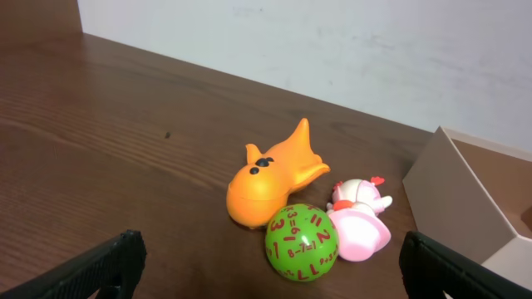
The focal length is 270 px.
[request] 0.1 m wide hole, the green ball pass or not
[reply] Yes.
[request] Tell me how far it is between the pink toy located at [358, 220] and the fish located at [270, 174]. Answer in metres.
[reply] 0.094
